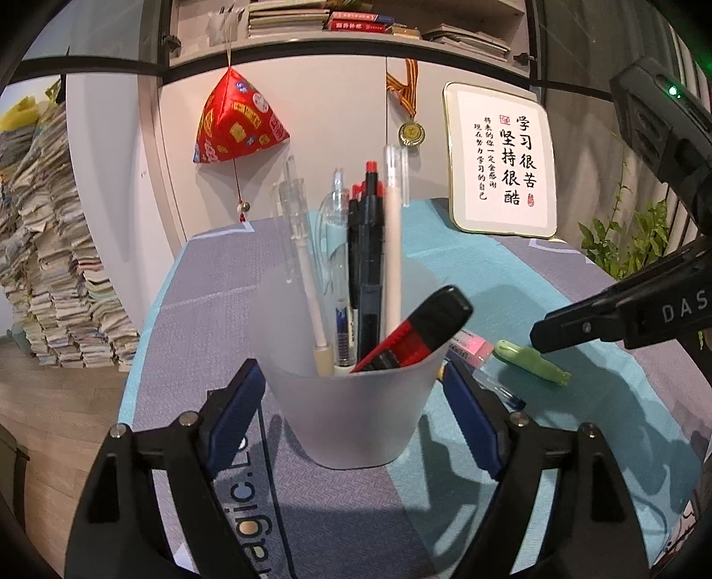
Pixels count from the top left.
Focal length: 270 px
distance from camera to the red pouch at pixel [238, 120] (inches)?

Approximately 14.0 inches.

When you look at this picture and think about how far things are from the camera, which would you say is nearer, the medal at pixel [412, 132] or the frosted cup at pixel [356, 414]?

The frosted cup.

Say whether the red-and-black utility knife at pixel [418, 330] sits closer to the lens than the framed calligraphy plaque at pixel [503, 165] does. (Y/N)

Y.

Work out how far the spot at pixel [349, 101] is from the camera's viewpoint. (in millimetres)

Approximately 501 millimetres.

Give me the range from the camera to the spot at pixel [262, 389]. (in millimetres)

Approximately 104 millimetres.

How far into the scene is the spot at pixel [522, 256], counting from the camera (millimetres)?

Approximately 307 millimetres.

